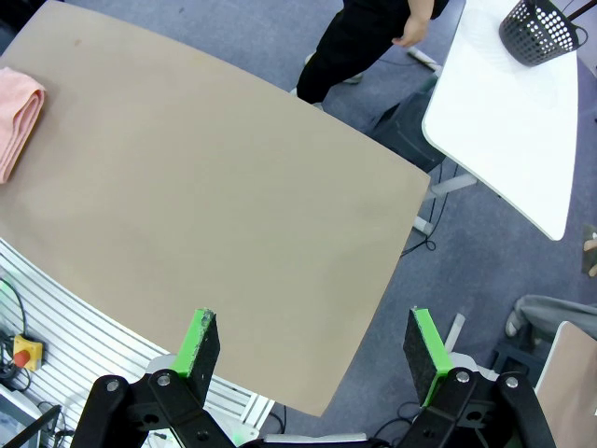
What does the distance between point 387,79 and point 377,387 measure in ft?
5.667

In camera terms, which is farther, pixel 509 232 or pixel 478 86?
pixel 509 232

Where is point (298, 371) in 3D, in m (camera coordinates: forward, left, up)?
(0.655, 0.003, -0.292)

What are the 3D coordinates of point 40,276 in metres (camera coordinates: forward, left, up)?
(0.693, 0.678, -0.122)

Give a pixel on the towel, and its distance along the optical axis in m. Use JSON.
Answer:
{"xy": [19, 116], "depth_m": 0.519}

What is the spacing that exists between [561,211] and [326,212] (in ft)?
2.598

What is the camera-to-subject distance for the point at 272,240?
2.203 ft

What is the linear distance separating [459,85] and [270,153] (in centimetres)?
57.7

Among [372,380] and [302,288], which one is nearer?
[302,288]

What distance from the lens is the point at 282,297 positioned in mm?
664

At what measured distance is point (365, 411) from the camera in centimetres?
161.0

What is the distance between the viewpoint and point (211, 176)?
661 mm

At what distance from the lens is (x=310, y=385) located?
65.6 centimetres

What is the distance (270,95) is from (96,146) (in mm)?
399

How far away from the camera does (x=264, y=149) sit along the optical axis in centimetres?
68.5

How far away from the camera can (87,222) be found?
60.5 cm

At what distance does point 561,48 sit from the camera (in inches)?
27.69

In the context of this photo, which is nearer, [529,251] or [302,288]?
[302,288]
